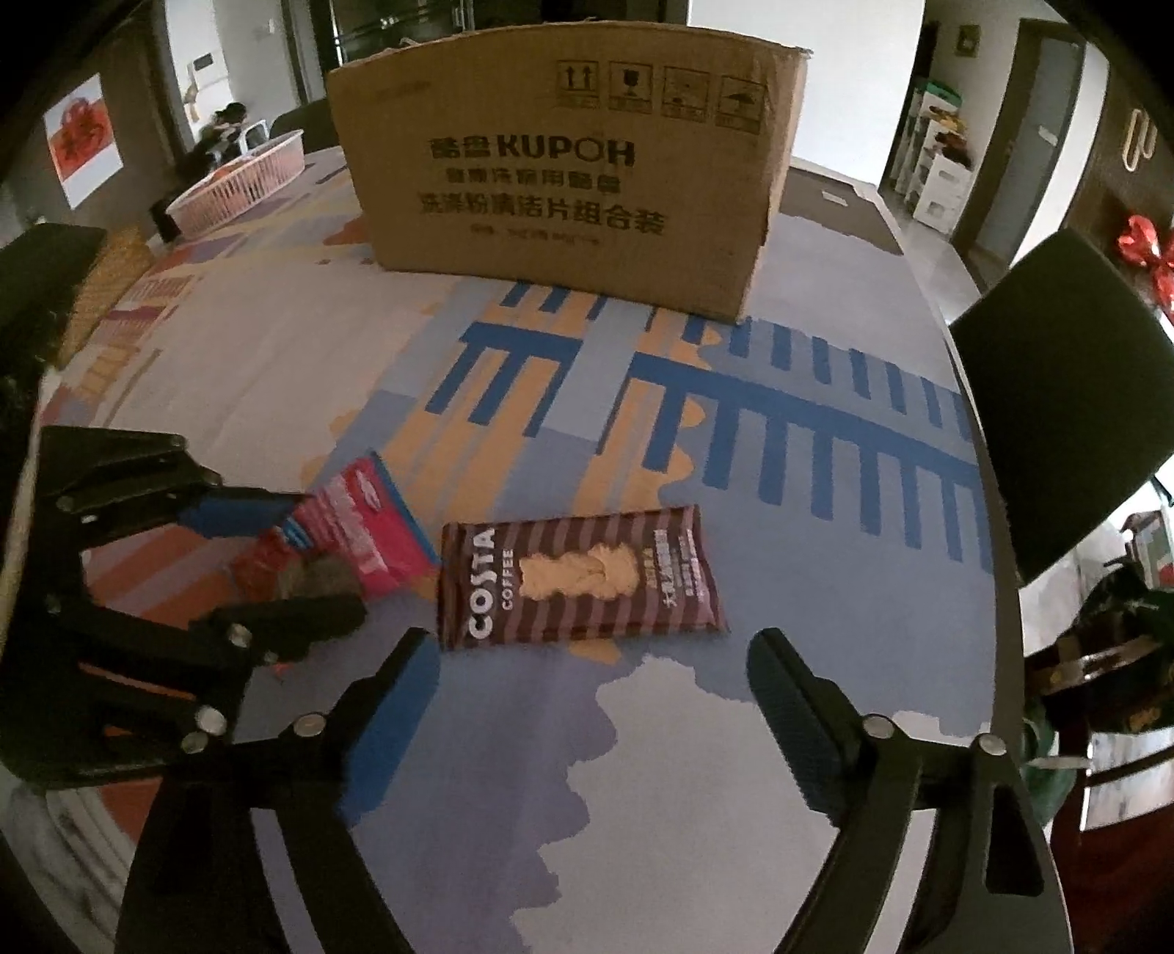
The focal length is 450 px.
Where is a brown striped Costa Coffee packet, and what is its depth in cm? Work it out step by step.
Position in the image: (580, 584)
Endpoints: (439, 585), (708, 568)
Size in pixels = sqrt((708 - 439)^2 + (585 - 568)^2) = 270 px
Physical size ≈ 9.1 cm
Distance from the camera = focal length * physical size / size in pixels = 450 * 9.1 / 270 = 15.2 cm
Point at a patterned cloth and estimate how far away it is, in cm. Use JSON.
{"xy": [661, 734], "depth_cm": 12.8}
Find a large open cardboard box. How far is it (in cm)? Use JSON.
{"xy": [573, 177], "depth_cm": 16.5}
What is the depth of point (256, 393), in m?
0.202
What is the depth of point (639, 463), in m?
0.176
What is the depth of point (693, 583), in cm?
14.3
